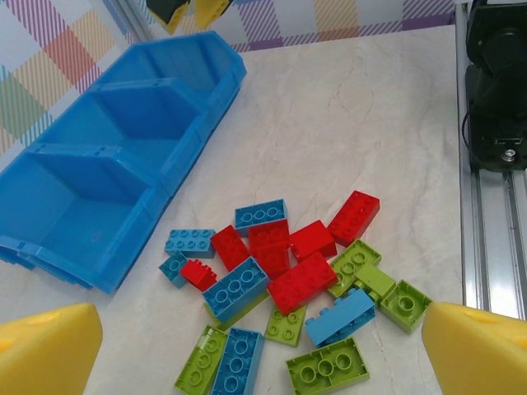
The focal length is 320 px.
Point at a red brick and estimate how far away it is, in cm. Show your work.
Pixel: (355, 216)
Opposite edges: (336, 242), (370, 196)
Size in pixels = √((370 - 336)² + (242 - 196)²) = 57 px
Actual size ≈ 6.6 cm
Depth = focal length × actual size / size in pixels = 320 × 6.6 / 57 = 37.1 cm
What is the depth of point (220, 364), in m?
0.295
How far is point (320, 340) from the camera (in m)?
0.275
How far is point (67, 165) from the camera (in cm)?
47.4
